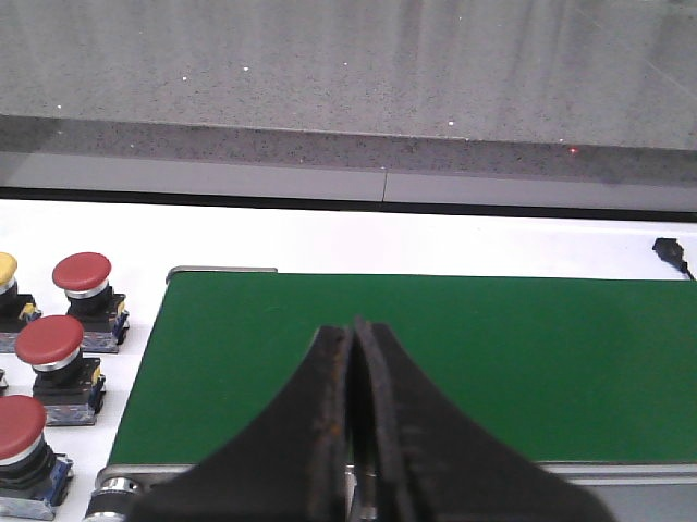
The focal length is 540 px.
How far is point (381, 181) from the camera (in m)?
0.58
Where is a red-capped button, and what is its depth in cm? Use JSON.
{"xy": [81, 272], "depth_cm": 38.0}
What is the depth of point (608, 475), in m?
0.30
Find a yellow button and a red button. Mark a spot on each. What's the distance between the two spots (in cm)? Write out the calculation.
Yellow button: at (8, 263), depth ≈ 38.3 cm
Red button: at (23, 413), depth ≈ 29.0 cm
Difference in the image plane ≈ 10.1 cm
Depth difference = 38.3 − 29.0 = 9.3 cm
Distance = √(difference in the image plane² + depth difference²) = √(10.1² + 9.3²) = 13.7 cm
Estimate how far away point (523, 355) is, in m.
0.35
